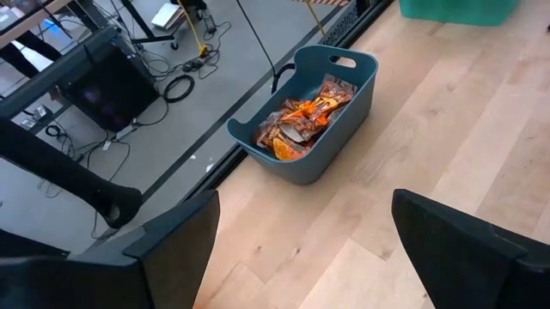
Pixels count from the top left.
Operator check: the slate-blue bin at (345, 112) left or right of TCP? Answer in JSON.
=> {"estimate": "right"}
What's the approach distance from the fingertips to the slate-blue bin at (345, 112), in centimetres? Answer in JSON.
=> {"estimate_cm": 24.2}
